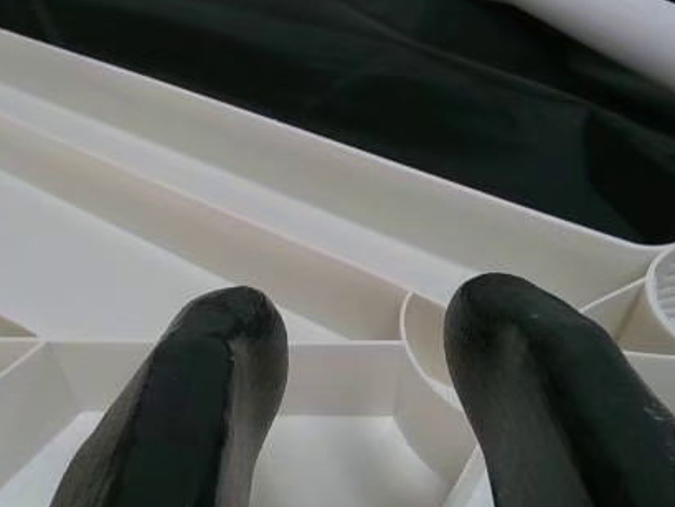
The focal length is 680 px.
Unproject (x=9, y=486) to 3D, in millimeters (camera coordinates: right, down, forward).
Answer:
(-82, 58, 162)

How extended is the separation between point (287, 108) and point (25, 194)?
0.115 m

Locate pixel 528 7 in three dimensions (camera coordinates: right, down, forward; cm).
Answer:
(10.1, -13.1, 36.1)

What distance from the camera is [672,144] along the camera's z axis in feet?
0.942

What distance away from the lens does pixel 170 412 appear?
0.210 ft

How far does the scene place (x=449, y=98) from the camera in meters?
0.311

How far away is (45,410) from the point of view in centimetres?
17.1

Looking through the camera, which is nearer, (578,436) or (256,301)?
(578,436)

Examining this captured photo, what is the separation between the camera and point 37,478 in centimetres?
16.3

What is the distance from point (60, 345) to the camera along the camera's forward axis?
17.2cm

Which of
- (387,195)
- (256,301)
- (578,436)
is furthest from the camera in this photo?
(387,195)

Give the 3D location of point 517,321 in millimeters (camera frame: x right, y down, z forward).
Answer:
(21, 8, 81)

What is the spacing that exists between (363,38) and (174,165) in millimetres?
147

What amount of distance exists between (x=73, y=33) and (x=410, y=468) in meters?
0.292

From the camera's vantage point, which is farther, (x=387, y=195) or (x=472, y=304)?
(x=387, y=195)

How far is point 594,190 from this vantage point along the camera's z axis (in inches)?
10.27

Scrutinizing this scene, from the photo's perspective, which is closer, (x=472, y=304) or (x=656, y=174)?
(x=472, y=304)

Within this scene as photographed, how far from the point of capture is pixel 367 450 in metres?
0.171

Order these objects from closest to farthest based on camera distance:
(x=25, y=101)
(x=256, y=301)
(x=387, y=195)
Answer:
1. (x=256, y=301)
2. (x=387, y=195)
3. (x=25, y=101)

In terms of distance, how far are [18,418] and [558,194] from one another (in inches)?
7.84

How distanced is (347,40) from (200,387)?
1.020 ft

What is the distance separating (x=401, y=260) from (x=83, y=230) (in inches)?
4.44

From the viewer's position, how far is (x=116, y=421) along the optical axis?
6.5 cm
